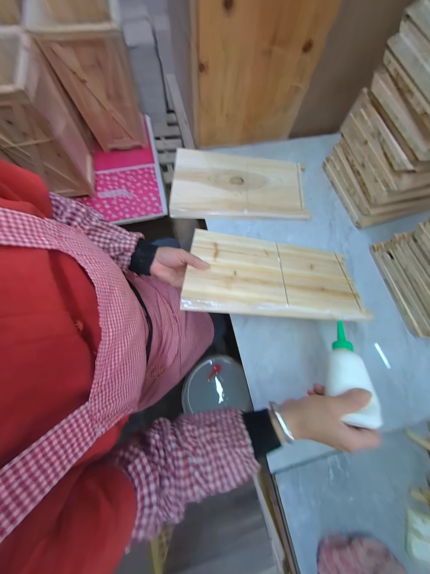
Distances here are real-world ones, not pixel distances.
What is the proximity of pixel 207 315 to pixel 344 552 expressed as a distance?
509 millimetres

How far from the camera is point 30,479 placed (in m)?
0.14

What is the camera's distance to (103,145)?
889 mm

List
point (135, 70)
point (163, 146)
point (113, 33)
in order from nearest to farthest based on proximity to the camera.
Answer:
point (113, 33) → point (135, 70) → point (163, 146)

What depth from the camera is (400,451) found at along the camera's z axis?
37.5 centimetres

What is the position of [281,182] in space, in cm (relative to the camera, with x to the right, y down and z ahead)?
(18.7, -29.3, 54.3)

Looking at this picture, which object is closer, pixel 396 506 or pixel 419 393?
pixel 396 506

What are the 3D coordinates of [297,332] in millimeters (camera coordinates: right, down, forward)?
(185, 102, 434)

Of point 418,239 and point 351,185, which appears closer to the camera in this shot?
point 418,239

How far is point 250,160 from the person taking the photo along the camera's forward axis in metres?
0.54

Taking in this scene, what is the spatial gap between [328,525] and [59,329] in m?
0.54

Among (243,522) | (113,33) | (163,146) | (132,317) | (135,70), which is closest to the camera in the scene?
(132,317)

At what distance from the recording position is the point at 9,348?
5.65 inches

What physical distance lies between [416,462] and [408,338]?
0.24 metres

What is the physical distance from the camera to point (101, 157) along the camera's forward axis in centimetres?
92.9

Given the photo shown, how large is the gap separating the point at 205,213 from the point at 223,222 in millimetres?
54

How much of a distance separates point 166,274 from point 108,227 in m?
0.14

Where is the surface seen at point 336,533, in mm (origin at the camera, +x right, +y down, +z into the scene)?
(213, 431, 339)

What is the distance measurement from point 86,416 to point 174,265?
28.2 cm

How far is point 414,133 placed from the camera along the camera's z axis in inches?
14.39

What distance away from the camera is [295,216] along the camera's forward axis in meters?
0.53

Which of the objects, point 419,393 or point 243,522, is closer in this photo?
point 243,522

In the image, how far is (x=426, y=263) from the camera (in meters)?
0.40
